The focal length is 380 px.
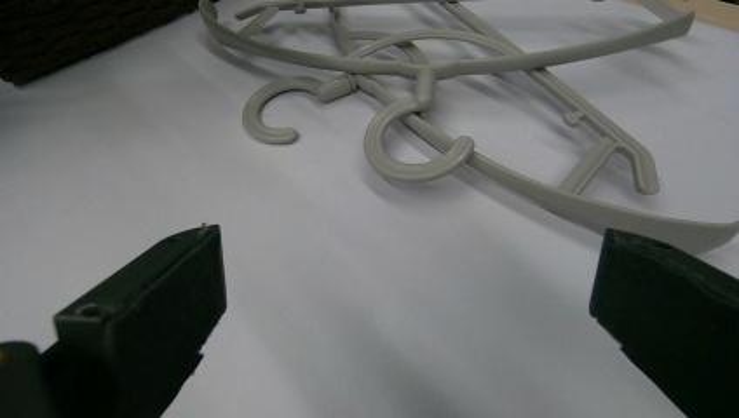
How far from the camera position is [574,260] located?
188mm

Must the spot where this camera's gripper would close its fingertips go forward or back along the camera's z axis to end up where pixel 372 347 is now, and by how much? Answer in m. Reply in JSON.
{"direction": "forward", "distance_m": 0.059}

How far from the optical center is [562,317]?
17.2 cm

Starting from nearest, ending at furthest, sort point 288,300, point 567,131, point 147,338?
point 147,338
point 288,300
point 567,131

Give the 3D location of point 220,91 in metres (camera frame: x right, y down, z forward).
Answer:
(-0.115, -0.091, 0.293)

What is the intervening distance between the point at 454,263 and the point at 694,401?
12.5cm

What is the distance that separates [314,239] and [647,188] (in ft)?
0.57

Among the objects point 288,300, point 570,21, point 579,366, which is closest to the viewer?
point 579,366

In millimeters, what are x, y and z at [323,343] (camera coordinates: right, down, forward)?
(-21, 62, 173)

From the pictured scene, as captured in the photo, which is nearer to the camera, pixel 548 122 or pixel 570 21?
pixel 548 122

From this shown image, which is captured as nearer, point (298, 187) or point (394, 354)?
point (394, 354)

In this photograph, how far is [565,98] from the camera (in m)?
0.23

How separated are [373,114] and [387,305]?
0.14m

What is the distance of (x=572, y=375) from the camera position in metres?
0.16

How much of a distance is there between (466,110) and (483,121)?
0.59 inches

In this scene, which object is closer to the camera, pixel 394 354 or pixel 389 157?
pixel 394 354

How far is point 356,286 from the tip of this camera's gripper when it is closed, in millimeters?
85

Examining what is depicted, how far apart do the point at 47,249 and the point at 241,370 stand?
145 mm

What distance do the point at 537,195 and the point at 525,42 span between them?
0.17 meters

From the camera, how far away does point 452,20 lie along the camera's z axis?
331mm

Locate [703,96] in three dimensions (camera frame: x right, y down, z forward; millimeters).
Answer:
(224, -75, 252)

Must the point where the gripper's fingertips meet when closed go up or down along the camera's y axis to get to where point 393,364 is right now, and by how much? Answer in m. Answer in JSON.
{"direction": "down", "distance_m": 0.062}

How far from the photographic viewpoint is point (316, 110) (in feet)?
0.89

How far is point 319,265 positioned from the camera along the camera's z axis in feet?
0.65

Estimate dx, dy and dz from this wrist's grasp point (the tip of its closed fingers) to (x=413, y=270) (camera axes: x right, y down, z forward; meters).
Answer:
(0.014, 0.025, 0.080)

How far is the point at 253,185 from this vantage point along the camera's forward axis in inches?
9.20

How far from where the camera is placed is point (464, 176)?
22.6 centimetres
